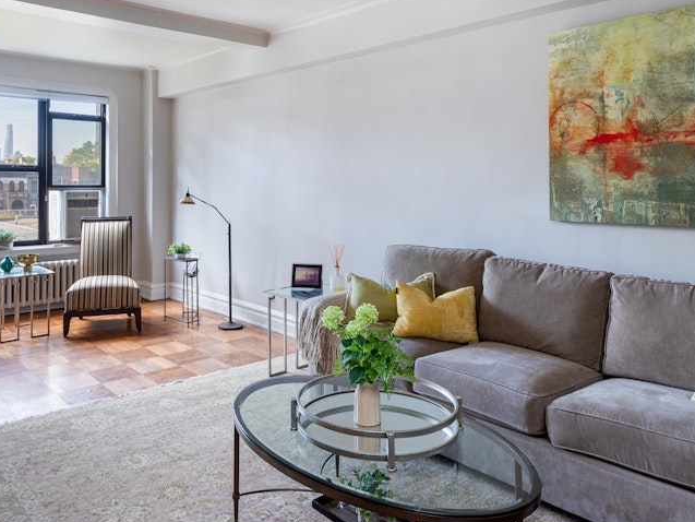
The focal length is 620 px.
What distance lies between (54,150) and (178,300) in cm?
207

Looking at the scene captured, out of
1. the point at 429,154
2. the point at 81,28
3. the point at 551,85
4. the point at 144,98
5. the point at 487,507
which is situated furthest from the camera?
the point at 144,98

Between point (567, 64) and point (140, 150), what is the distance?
4.73 metres

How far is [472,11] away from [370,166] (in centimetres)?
130

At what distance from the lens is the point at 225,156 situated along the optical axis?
605 cm

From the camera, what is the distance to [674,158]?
3.24m

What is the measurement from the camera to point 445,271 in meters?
3.78

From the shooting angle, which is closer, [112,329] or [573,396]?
[573,396]

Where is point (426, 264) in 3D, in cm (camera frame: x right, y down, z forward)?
(47, 3, 389)

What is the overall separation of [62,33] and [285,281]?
296cm

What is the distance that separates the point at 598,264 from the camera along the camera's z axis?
11.8 feet

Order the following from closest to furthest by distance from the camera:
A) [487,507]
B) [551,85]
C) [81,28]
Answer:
1. [487,507]
2. [551,85]
3. [81,28]

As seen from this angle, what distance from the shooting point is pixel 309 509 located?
254 centimetres

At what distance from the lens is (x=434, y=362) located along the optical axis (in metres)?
3.07

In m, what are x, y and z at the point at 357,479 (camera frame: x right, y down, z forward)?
(0.03, 0.68, 1.93)

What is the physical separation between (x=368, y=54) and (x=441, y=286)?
6.32ft

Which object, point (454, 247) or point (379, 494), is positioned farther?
point (454, 247)

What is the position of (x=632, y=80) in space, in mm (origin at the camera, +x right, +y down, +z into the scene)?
(1423, -908, 3352)

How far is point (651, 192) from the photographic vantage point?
333 cm

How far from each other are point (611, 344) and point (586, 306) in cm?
22

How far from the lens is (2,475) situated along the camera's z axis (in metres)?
2.67

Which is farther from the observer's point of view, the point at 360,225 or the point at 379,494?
the point at 360,225

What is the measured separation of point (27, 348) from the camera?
4802mm
